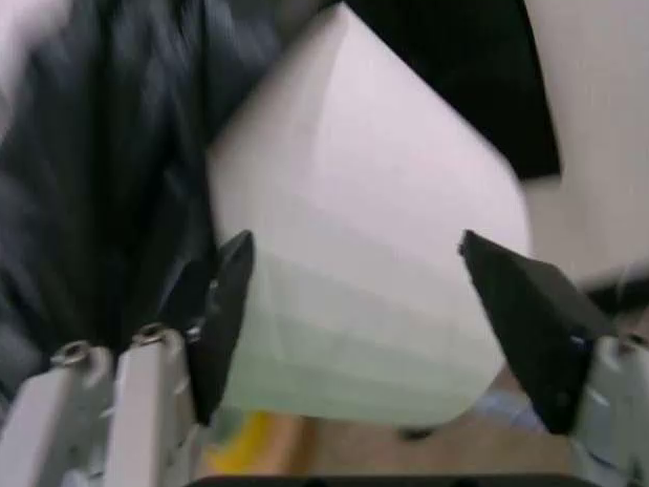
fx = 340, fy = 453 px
Checking the point at [614, 191] against the point at [461, 447], the farther from the camera turns out to be the point at [461, 447].
Seen from the camera, the point at [513, 405] lies at a depth of 46 centimeters.
Relative to the camera, the point at [232, 452] sits at a depth of 59 centimeters.
